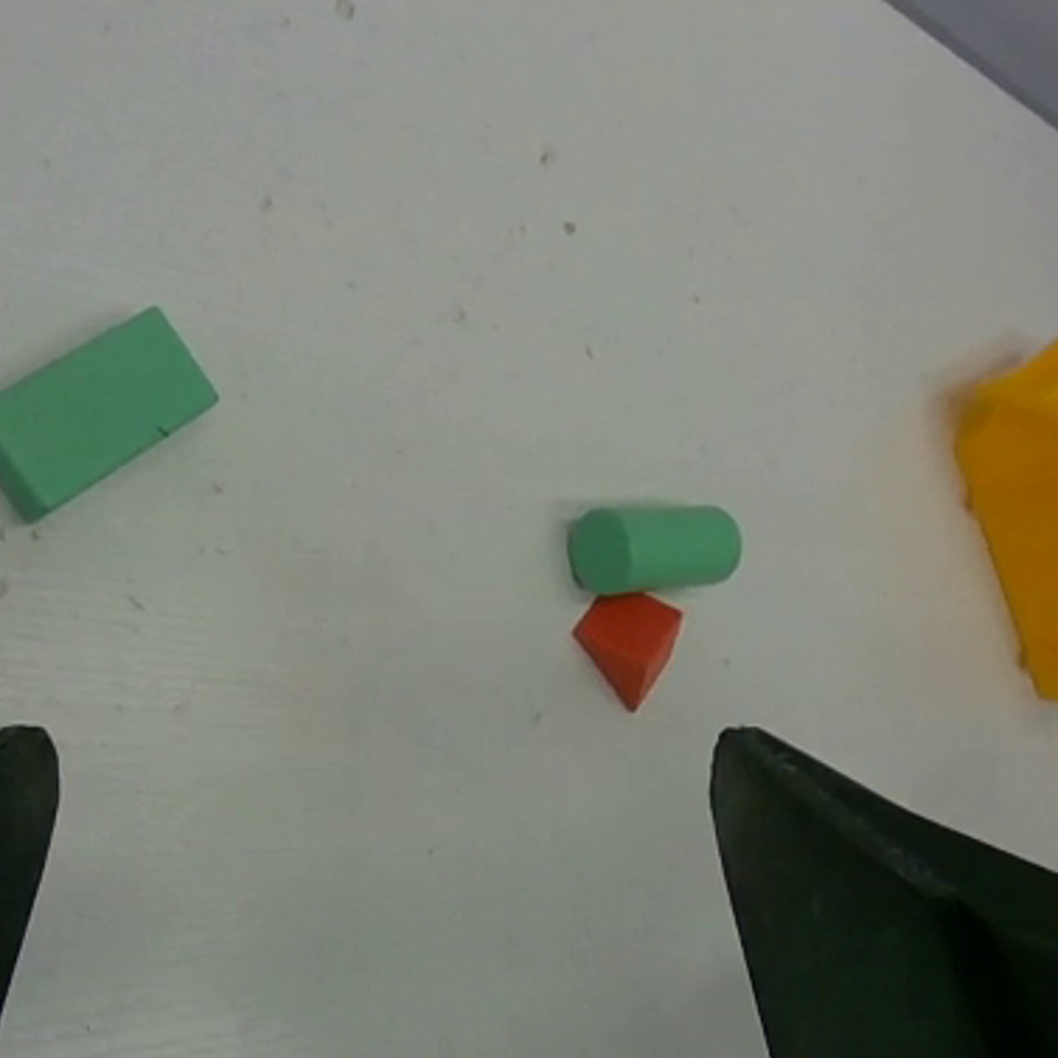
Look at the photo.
(1) Exceeds 1.3 cm in width: the mint green cylinder?
Solution: yes
(2) What distance separates the mint green block seen at (x=74, y=419) from the camera?
Solution: about 26.7 cm
